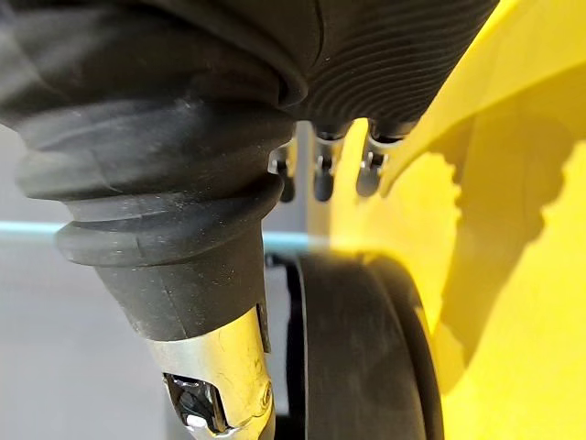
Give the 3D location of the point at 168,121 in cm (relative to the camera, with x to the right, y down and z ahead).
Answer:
(-2.1, -1.9, 4.9)

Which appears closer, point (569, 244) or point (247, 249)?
point (247, 249)

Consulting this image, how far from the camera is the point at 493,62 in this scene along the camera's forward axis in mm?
134

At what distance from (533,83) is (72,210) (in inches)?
6.83

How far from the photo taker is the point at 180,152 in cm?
5.0

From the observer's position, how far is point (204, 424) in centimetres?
9.2

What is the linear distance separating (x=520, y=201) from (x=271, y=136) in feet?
0.420

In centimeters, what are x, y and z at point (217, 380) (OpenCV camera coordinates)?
(-2.1, 4.7, 8.7)

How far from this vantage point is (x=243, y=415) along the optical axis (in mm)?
95

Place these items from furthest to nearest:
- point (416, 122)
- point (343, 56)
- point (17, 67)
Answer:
1. point (416, 122)
2. point (343, 56)
3. point (17, 67)

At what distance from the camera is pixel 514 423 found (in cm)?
13.1

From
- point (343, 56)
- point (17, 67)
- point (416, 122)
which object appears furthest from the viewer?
point (416, 122)

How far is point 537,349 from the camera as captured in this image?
4.78 inches

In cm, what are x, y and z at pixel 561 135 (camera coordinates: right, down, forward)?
(11.0, -3.8, 10.8)

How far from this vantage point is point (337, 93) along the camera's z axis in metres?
0.079

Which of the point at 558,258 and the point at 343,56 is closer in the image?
the point at 343,56

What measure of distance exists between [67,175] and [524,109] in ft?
0.555

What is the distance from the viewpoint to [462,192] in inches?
6.24

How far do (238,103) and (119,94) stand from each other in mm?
21

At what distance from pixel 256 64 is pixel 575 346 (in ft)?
0.498

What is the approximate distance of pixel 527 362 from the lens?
0.126 meters

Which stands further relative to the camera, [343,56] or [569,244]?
[569,244]
